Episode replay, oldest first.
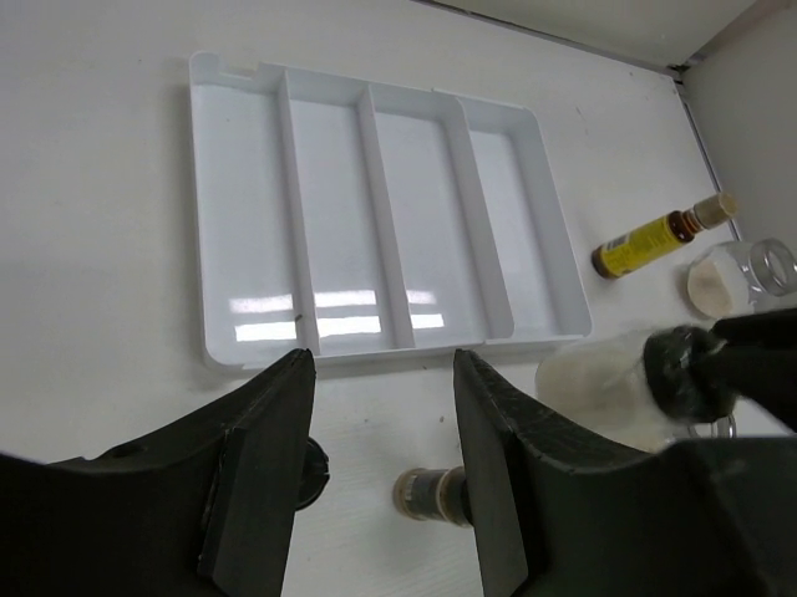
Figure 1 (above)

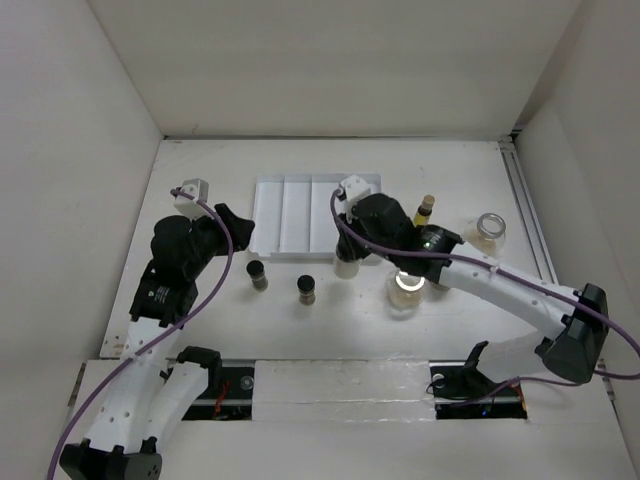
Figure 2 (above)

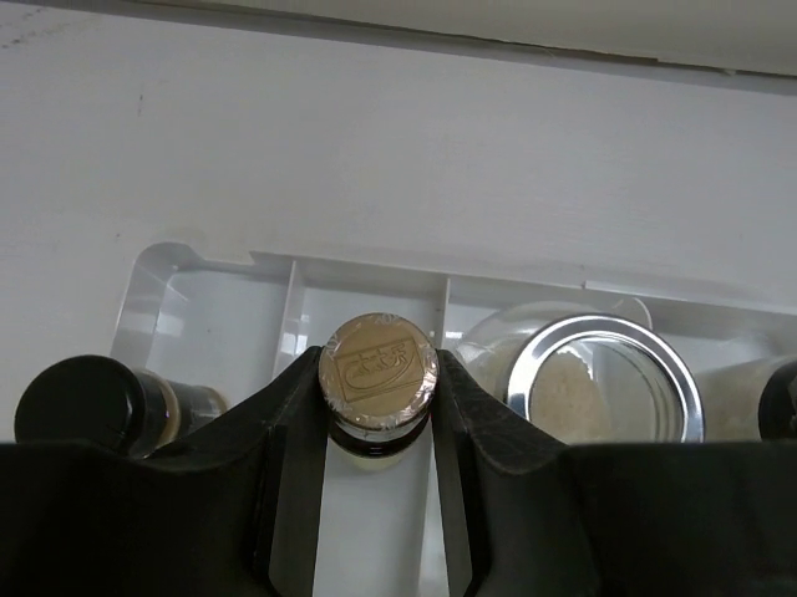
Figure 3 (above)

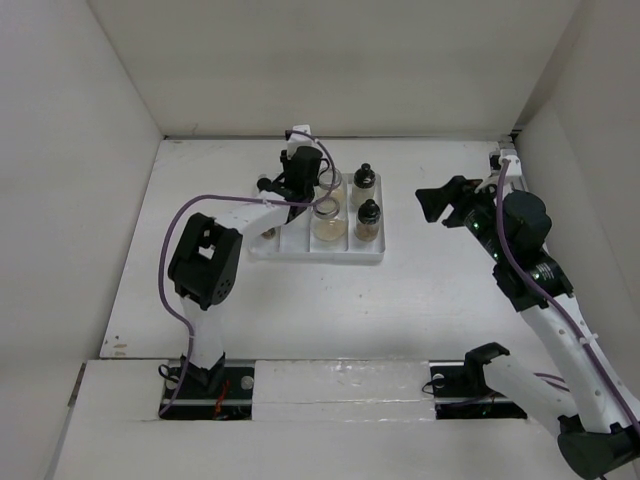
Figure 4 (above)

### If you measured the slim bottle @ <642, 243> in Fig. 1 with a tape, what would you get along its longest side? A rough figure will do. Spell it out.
Fifteen centimetres.

